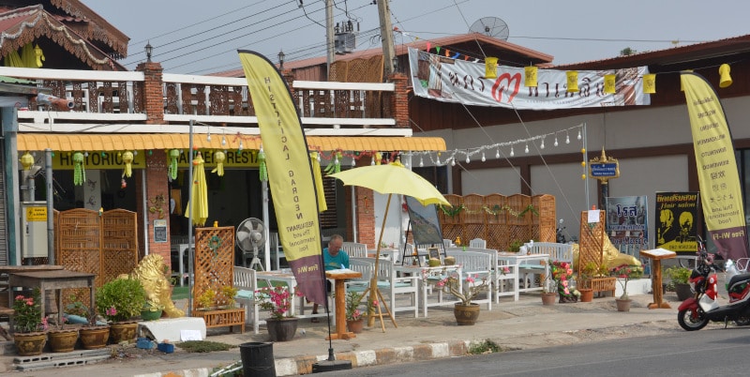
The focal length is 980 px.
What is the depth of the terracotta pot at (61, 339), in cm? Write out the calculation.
Edge pixels: (47, 340), (77, 340)
Actual size ≈ 36.8 cm
Apparent size = 77 − 47 = 30 px
Depth = focal length × actual size ÷ apparent size = 980 × 36.8 ÷ 30 = 1202.1 cm
